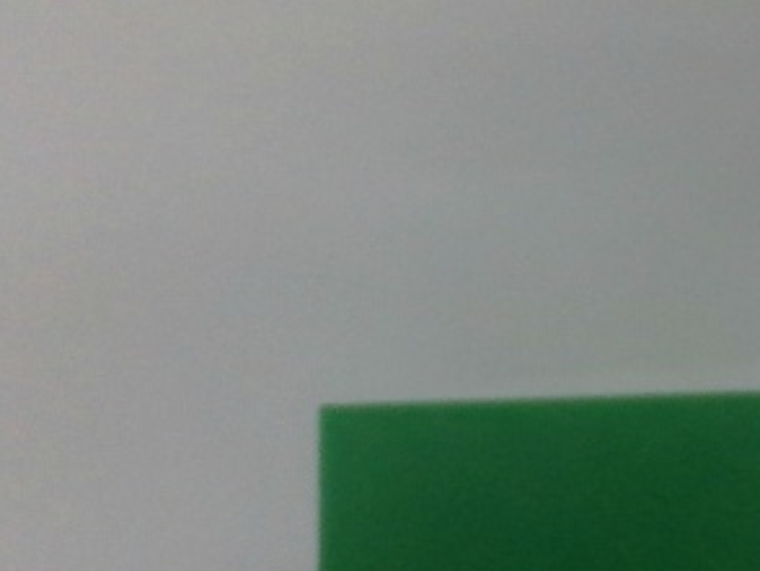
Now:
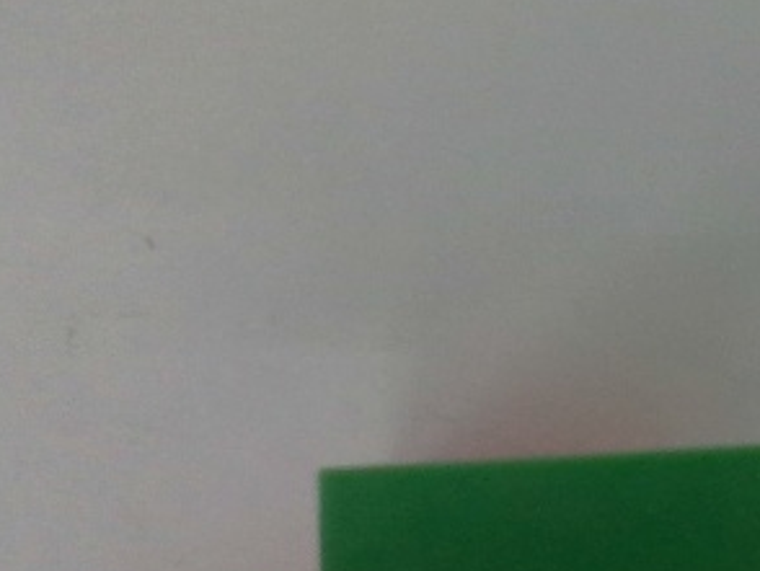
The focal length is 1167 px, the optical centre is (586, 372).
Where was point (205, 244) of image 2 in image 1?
out of view
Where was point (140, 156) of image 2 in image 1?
out of view
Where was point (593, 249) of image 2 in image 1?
out of view
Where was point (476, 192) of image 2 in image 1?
out of view
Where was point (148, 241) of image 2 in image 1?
out of view
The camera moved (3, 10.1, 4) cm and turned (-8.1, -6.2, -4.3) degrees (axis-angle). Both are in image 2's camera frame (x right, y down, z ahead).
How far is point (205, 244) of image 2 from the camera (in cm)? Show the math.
In image 1: out of view, so can't triangulate
Depth ≈ 19.6 cm
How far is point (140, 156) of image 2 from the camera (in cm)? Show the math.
In image 1: out of view, so can't triangulate
Depth ≈ 19.8 cm
